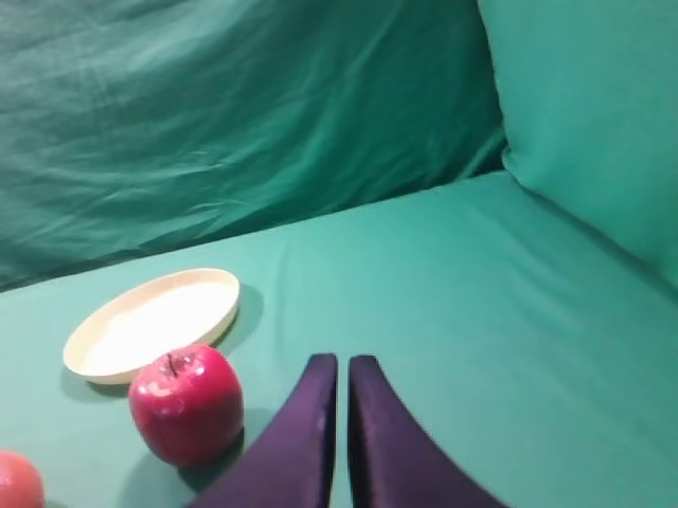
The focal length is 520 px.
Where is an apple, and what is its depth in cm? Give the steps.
Location: (184, 396)
Opposite edges: (163, 355), (214, 456)
Span in pixels = sqrt((214 - 163)^2 + (456 - 355)^2) = 113 px
Real span ≈ 8.0 cm
Distance from the camera = focal length * real span / span in pixels = 520 * 8.0 / 113 = 36.8 cm
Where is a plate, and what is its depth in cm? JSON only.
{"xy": [180, 309], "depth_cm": 59.0}
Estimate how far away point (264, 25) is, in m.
0.664
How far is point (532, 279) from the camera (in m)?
0.467
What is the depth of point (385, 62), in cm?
68.6
